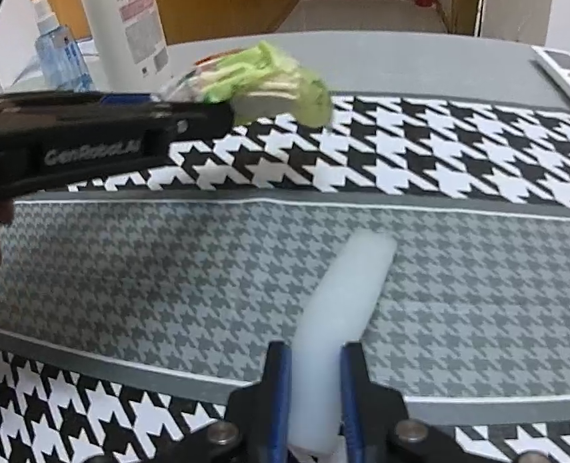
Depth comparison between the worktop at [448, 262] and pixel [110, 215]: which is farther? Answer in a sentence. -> Comparing the worktop at [448, 262] with pixel [110, 215], the object at greater depth is pixel [110, 215].
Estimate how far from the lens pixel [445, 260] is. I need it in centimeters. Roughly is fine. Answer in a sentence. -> Pixel [445, 260] is at a depth of 18 centimeters.
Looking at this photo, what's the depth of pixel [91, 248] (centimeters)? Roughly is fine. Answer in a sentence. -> Looking through the camera, pixel [91, 248] is about 22 centimeters away.
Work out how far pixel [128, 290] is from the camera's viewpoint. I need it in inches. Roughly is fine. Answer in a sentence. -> The distance between the lens and pixel [128, 290] is 8 inches.
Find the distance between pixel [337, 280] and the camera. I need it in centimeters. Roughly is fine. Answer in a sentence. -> The distance from the camera to pixel [337, 280] is 16 centimeters.
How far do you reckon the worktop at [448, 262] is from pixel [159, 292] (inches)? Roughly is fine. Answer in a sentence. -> The real-world distance between the worktop at [448, 262] and pixel [159, 292] is approximately 5 inches.
